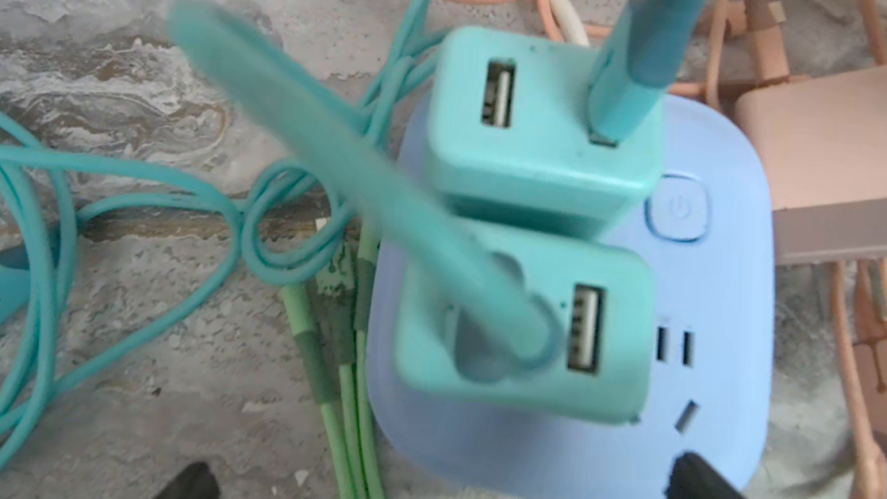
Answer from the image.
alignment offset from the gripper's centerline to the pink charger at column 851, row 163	right by 4.2 inches, up by 1.2 inches
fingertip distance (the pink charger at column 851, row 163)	4.9 inches
